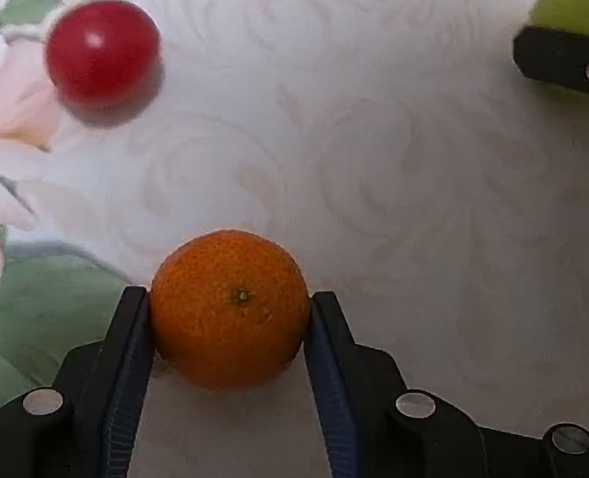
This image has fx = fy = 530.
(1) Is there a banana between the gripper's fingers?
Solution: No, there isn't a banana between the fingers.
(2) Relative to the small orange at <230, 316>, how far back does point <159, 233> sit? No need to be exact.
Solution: roughly 0.04 metres
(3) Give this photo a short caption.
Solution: Gripper holding an orange citrus fruit
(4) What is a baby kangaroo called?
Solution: A joey.
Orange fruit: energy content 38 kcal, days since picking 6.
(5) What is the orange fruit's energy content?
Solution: The orange fruit's energy content is 38 kcal.
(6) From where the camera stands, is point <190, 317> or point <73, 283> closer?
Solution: point <190, 317>
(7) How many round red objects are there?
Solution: Just one.
